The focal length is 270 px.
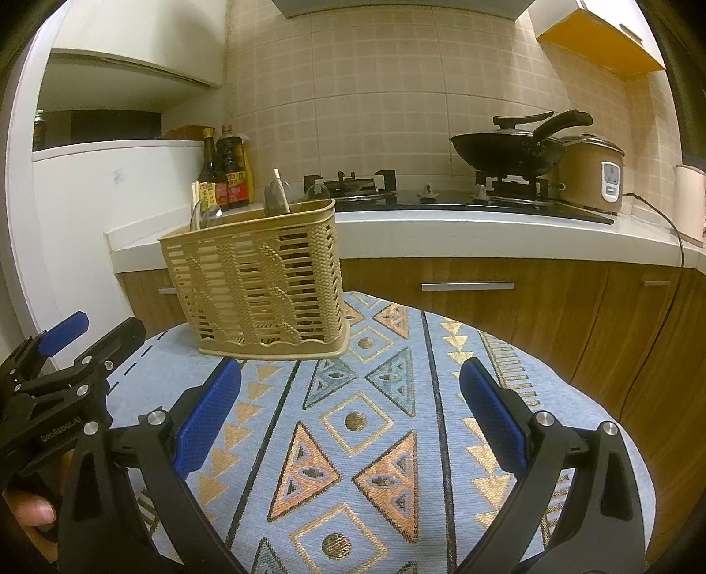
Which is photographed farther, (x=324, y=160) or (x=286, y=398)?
(x=324, y=160)

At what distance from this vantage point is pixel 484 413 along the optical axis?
0.081 metres

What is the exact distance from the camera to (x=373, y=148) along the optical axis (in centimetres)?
82.4

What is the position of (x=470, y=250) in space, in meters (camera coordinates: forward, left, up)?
(0.336, -0.157, 0.050)

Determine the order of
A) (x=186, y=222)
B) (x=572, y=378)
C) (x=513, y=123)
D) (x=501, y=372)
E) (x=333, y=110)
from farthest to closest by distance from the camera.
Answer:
(x=333, y=110)
(x=186, y=222)
(x=513, y=123)
(x=572, y=378)
(x=501, y=372)

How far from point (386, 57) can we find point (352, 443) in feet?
3.402

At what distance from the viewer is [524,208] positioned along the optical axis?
16.14 inches

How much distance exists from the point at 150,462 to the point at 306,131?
97.8 cm

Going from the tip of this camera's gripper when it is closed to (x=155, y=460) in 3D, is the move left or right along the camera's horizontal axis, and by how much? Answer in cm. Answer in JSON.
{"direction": "left", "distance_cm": 5.1}

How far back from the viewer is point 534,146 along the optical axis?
41.8cm

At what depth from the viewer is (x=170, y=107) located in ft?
2.515

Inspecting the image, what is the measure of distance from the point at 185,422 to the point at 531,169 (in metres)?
0.694

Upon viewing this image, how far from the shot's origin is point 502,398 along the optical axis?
0.074 meters

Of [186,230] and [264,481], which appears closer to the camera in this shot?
[264,481]

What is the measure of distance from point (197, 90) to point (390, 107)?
73.8 centimetres

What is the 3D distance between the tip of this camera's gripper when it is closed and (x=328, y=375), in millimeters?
126

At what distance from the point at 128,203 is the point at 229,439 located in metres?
0.605

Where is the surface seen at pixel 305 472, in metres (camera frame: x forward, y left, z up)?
(0.153, 0.032, -0.126)

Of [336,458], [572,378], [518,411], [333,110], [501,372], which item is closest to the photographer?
[518,411]

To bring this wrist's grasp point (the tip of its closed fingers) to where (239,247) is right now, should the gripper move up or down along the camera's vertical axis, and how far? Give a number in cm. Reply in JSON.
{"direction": "up", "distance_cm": 7.2}

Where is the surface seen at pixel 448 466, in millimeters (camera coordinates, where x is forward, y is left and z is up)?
(145, -64, -120)

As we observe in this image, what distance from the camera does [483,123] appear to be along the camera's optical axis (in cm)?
73.1

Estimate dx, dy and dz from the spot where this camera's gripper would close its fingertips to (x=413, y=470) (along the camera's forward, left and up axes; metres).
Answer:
(0.019, -0.040, -0.085)

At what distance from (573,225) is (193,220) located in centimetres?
53.9

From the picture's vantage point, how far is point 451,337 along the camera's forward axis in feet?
0.895

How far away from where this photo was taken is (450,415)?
18.5 centimetres

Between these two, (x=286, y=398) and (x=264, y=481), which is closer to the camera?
(x=264, y=481)
